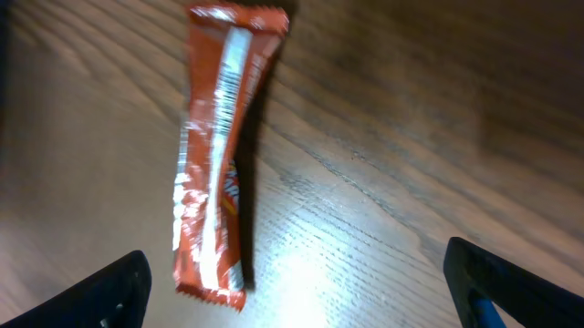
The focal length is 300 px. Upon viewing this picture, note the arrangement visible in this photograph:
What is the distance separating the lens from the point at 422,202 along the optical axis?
0.144m

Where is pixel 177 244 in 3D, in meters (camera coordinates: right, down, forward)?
(-0.066, 0.049, 0.175)

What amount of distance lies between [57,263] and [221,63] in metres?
0.255

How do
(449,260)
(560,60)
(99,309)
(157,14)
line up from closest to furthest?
1. (99,309)
2. (449,260)
3. (560,60)
4. (157,14)

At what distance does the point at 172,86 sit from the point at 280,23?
3.32 inches

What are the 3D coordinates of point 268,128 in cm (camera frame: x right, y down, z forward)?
(-1.2, -2.0, 16.8)

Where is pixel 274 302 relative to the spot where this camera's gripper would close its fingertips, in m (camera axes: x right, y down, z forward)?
(-0.009, 0.053, 0.091)

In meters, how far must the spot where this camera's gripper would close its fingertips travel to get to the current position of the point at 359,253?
0.077

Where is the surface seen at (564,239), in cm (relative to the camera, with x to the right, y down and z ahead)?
(11.8, 3.3, 12.6)

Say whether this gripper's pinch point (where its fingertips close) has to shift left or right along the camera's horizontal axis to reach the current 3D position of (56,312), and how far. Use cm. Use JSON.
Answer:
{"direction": "left", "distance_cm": 4.7}

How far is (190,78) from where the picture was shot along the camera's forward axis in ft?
0.496

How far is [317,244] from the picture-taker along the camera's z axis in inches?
6.63

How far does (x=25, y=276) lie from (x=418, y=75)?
38.2 centimetres

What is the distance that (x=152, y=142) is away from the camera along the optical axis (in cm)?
20.1

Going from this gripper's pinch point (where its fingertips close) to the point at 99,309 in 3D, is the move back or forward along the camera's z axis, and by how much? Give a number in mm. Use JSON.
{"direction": "back", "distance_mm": 23}

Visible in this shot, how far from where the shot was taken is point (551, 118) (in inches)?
4.77

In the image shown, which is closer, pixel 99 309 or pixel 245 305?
pixel 99 309

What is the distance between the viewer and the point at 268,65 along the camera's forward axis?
0.158m

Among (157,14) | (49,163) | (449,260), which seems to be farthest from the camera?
(49,163)

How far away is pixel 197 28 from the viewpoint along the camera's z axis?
14.8cm

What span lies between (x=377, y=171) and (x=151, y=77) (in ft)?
0.502

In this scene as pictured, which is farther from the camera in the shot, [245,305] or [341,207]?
[245,305]

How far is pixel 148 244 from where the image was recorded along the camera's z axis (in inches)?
8.57

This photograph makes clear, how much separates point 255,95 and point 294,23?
0.141ft

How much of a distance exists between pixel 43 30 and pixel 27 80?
0.045 m

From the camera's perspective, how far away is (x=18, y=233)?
0.278 metres
